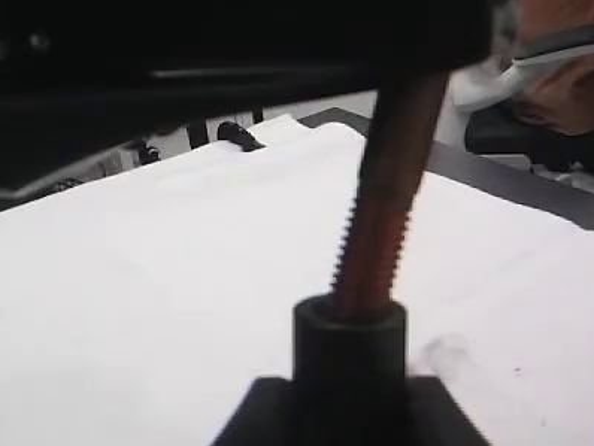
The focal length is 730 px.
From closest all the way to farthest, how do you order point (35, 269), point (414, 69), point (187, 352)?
1. point (414, 69)
2. point (187, 352)
3. point (35, 269)

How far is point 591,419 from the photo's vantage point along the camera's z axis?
0.389m

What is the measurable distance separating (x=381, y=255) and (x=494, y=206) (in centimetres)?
52.7

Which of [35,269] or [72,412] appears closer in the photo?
[72,412]

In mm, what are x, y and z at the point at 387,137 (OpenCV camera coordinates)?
(13, -13, 107)

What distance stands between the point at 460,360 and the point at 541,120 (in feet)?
3.691

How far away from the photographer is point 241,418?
0.101m

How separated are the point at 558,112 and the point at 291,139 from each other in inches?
32.84

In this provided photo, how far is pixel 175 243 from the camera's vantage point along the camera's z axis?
612 mm

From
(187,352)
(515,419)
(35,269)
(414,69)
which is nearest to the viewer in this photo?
(414,69)

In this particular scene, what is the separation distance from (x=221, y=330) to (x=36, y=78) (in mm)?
404

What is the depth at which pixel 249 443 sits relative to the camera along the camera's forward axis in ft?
0.304

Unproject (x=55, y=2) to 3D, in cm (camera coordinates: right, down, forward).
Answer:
(-3.3, -3.1, 10.5)

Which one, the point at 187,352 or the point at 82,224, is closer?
the point at 187,352

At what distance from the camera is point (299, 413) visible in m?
0.111

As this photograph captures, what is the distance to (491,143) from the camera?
1489 mm

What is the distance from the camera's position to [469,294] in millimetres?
505

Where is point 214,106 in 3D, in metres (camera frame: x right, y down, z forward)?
(-0.013, -0.018, 0.115)

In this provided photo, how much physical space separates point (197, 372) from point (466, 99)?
1084mm

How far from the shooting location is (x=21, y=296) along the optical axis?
56.7 cm

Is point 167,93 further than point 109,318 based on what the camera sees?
No

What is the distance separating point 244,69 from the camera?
110 mm

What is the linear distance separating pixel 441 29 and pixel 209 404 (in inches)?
14.28
